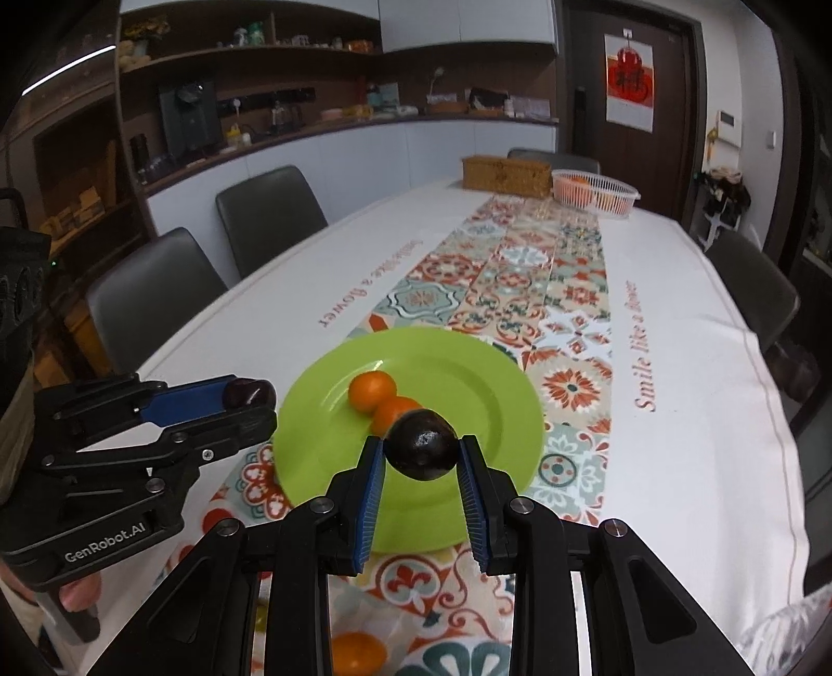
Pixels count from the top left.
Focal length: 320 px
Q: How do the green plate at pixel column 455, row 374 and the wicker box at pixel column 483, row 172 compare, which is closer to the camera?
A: green plate
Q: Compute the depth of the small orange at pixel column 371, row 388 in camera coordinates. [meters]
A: 0.249
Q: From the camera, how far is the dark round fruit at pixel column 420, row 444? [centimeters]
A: 10.9
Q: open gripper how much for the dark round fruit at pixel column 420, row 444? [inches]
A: 1.0
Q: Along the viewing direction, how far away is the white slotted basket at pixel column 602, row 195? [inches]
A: 26.2
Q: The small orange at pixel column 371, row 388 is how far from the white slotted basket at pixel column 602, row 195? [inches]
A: 31.5
